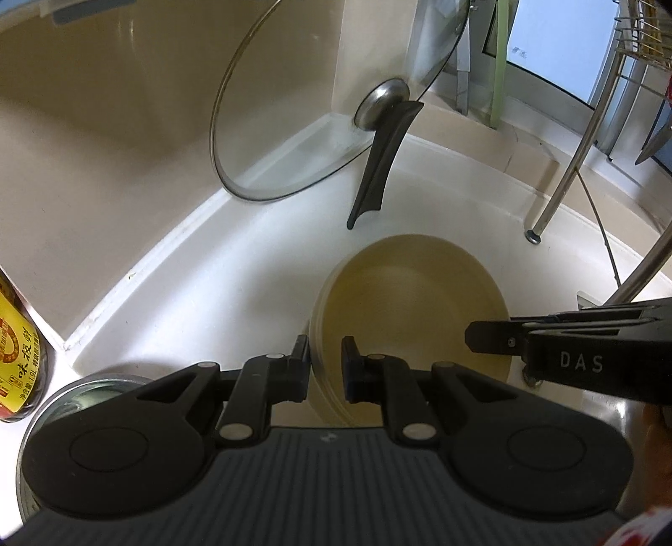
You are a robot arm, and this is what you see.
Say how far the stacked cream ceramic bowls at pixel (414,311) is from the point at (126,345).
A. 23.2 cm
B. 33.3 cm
A
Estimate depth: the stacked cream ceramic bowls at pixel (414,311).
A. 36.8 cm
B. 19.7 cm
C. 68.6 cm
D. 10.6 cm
B
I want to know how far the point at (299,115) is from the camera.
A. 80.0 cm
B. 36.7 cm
B
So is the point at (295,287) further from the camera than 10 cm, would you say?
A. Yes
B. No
A
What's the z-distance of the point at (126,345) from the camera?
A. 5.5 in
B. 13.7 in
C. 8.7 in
C
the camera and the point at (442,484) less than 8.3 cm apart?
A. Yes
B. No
A
